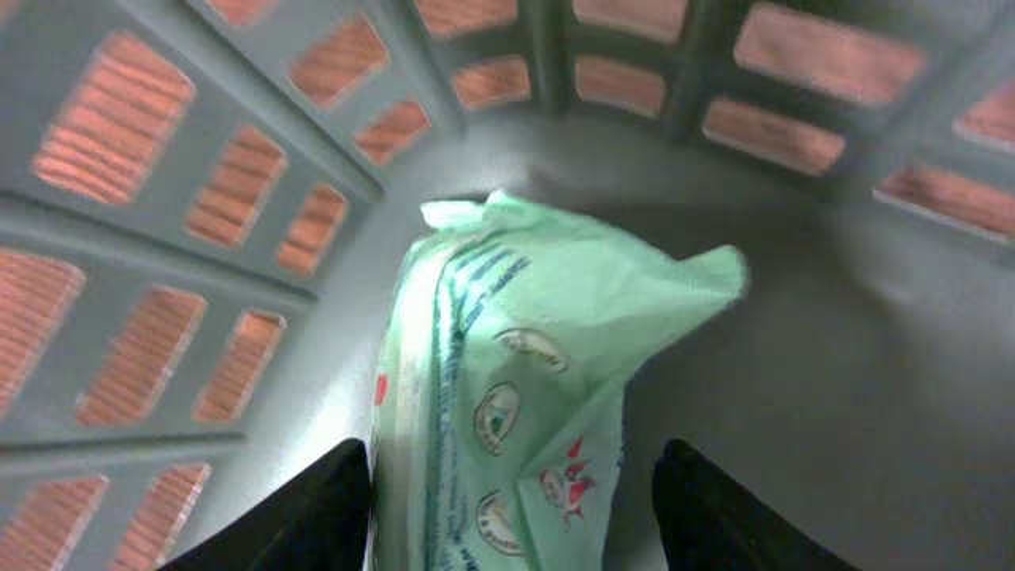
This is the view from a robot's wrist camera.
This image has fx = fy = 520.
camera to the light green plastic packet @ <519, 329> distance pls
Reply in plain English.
8.6 cm from the camera.

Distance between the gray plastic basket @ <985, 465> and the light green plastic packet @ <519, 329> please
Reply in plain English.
Estimated: 10.6 cm.

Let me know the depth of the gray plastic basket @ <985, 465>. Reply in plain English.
It's 10.8 cm away.

